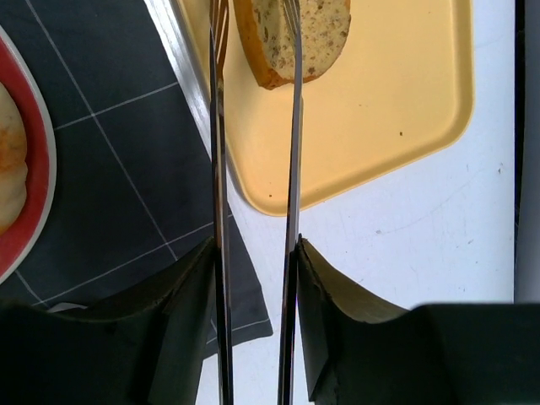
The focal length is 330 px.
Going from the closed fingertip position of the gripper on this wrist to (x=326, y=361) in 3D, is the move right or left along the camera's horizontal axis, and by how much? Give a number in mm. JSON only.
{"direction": "right", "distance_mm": 18}

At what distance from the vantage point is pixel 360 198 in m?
0.290

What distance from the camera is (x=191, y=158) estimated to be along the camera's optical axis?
0.737 ft

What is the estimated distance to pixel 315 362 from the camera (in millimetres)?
86

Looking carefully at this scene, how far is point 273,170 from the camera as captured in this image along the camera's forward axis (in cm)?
25.0

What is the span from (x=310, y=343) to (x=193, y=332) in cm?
3.6

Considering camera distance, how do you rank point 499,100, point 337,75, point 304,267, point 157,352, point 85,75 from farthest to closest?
point 499,100
point 337,75
point 85,75
point 304,267
point 157,352

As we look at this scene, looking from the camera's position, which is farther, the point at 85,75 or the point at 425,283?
the point at 425,283

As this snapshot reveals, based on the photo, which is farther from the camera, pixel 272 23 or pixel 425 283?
pixel 425 283

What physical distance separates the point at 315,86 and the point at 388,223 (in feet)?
0.481

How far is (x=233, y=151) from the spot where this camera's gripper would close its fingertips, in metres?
0.101

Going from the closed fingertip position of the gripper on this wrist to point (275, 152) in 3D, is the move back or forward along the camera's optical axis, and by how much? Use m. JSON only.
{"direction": "forward", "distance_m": 0.097}

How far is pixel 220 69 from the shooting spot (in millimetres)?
217

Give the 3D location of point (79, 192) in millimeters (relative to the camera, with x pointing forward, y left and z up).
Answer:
(207, 120, 9)

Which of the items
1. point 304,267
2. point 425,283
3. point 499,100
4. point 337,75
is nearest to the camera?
point 304,267

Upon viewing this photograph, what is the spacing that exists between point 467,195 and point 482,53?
134 millimetres

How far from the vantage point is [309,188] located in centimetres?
26.6

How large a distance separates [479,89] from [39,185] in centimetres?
35.5

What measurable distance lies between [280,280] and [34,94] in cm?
21.3

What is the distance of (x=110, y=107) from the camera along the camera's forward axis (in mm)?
199

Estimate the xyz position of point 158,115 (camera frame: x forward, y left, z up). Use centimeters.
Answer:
(20.9, 7.1, 5.9)

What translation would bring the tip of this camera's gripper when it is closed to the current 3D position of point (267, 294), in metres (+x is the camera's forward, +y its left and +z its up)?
(0.135, -0.004, -0.058)

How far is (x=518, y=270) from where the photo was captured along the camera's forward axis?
418mm

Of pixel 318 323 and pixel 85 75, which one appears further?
pixel 85 75

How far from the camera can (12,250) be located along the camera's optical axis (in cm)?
18.3

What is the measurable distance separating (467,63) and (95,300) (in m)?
0.348

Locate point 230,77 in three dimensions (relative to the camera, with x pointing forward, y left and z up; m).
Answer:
(0.219, 0.026, 0.087)
